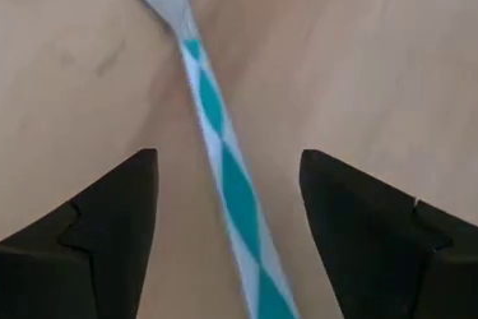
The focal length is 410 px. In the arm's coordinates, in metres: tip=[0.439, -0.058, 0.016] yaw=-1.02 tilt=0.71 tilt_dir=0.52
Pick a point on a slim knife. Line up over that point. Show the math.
Slim knife: pixel (210, 109)
Where the gripper would land: (228, 179)
Gap right in the image ≈ -0.004 m
Gap up in the image ≈ 0.021 m
Image right, in the arm's axes = (cos(yaw), sin(yaw)) = (cos(-1.02), sin(-1.02)) = (0.523, -0.852)
Image up, in the arm's axes = (-sin(yaw), cos(yaw)) = (0.852, 0.523)
Move = gap right × image right + gap up × image up = -0.004 × (0.523, -0.852) + 0.021 × (0.852, 0.523) = (0.016, 0.014) m
Target = tip + move = (0.439, -0.058) + (0.016, 0.014) = (0.455, -0.044) m
Length of the move = √(0.016² + 0.014²) = 0.021 m
Lined up before moving (within 0.02 m)? 0.021 ≥ 0.02, so no
